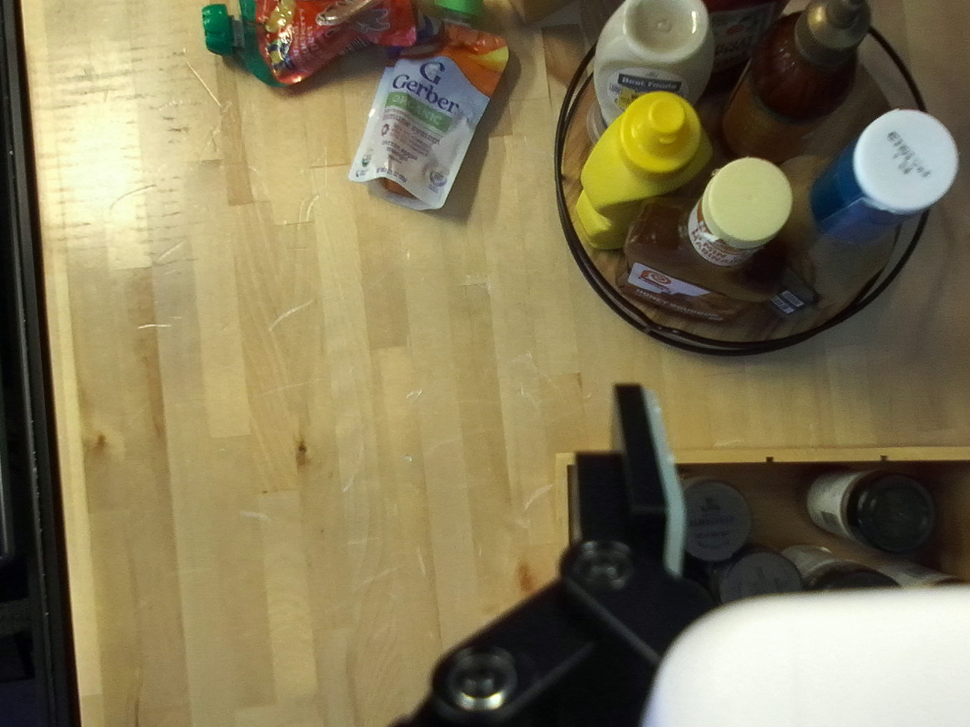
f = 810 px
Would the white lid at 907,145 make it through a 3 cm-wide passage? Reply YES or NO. NO
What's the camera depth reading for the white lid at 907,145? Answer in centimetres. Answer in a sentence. The depth is 32.0 cm.
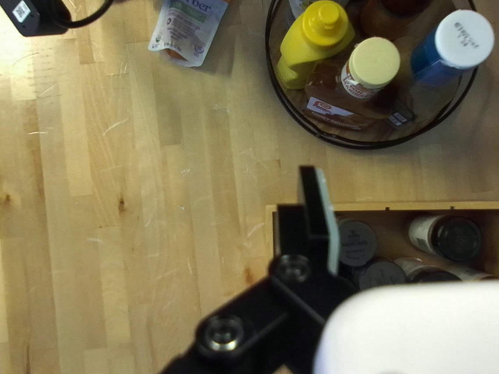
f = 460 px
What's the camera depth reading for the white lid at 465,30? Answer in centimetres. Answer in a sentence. The depth is 32.0 cm.
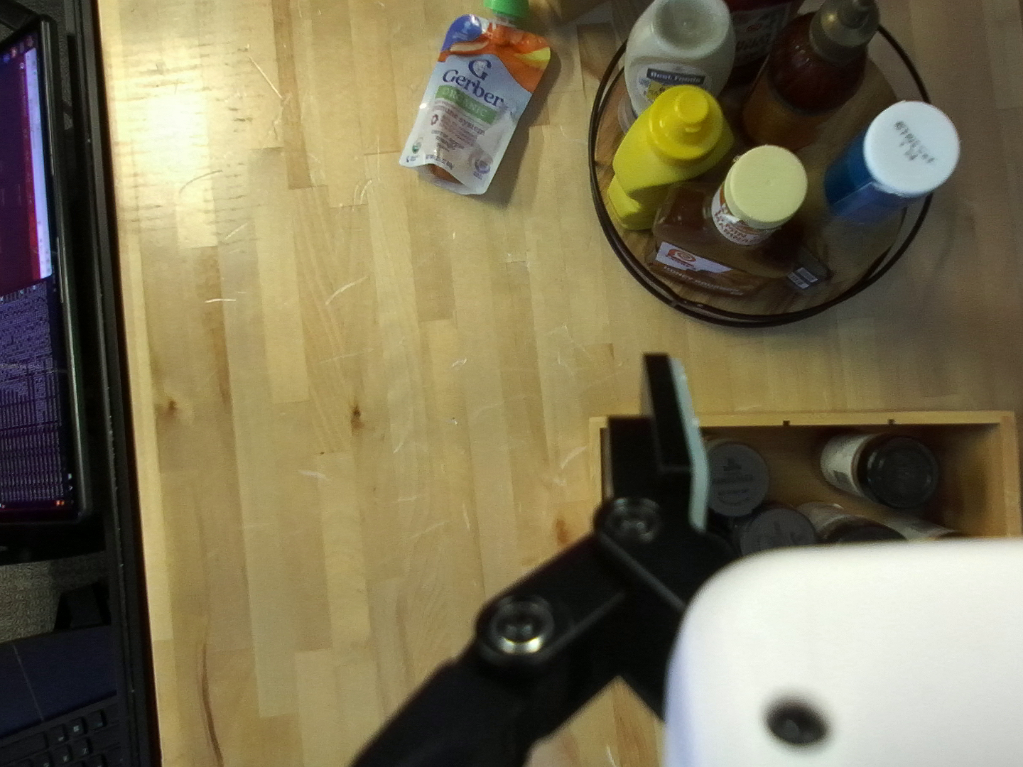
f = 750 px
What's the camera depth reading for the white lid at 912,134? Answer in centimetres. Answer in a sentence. The depth is 32.0 cm.
